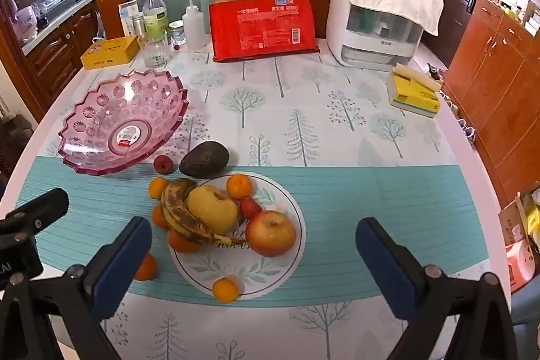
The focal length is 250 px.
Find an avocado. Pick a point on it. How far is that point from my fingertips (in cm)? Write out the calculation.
Where the fingertips would meet: at (255, 214), depth ≈ 12.9 cm
Avocado: at (207, 159), depth ≈ 37.3 cm
Forward = object depth - fingertip depth = 37.3 - 12.9 = 24.4 cm
Right of the fingertips ≈ -7.3 cm
Down from the fingertips ≈ -1.7 cm
Straight-line distance = √(forward² + right² + down²) = √(24.4² + (-7.3)² + (-1.7)²) = 25.5 cm
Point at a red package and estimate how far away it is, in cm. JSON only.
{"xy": [247, 29], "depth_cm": 56.7}
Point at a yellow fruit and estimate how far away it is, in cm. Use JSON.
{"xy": [224, 290], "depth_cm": 26.9}
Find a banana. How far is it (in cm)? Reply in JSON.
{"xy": [178, 217], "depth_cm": 28.3}
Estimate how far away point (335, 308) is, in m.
0.272
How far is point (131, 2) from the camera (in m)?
0.636
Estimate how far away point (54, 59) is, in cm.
112.3
